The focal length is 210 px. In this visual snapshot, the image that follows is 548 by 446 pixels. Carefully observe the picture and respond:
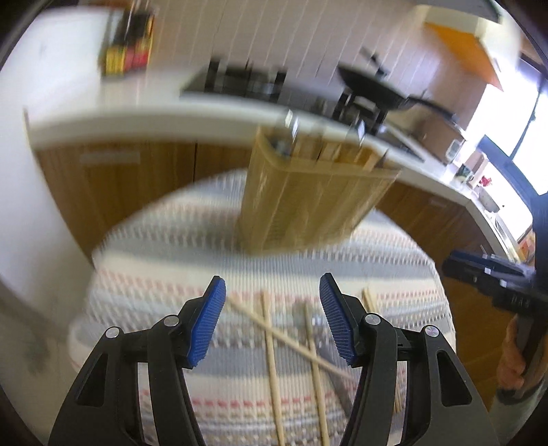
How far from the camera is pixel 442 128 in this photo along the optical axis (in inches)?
29.41

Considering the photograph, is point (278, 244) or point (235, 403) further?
point (278, 244)

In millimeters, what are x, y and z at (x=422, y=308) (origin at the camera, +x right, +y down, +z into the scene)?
(269, 145, 291)

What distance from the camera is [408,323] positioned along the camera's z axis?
0.26 meters

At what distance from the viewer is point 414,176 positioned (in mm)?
466

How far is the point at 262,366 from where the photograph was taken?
18.9 centimetres

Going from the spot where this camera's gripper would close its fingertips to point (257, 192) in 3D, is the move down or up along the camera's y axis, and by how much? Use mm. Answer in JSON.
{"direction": "up", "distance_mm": 70}

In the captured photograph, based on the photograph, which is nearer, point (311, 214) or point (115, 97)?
point (311, 214)

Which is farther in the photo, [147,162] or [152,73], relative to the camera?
[152,73]

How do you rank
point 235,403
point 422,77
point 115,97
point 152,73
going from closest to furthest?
point 235,403, point 115,97, point 152,73, point 422,77

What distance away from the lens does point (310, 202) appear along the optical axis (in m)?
0.22

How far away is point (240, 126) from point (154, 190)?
0.728ft

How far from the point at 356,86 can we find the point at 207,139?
0.53 m

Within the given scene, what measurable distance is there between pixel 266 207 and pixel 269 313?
0.12m

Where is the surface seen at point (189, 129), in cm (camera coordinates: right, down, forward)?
(-13.4, -15.6, 29.1)

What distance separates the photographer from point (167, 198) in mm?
295

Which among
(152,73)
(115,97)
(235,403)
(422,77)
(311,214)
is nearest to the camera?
(235,403)

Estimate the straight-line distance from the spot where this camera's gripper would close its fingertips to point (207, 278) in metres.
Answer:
0.14

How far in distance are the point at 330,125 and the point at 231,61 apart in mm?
577

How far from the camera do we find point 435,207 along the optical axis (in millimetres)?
629

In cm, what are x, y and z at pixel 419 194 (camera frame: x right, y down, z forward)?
(46.9, -10.8, 55.4)

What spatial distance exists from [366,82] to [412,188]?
1.154 ft

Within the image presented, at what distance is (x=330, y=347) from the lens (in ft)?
0.72

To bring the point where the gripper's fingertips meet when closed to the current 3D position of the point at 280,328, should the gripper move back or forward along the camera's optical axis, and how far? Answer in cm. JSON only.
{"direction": "forward", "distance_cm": 9.3}

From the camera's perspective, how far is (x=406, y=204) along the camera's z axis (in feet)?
1.92

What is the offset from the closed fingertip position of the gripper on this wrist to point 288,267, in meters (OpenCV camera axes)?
(0.021, 0.019, 0.150)

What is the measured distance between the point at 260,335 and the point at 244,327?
0.02 metres
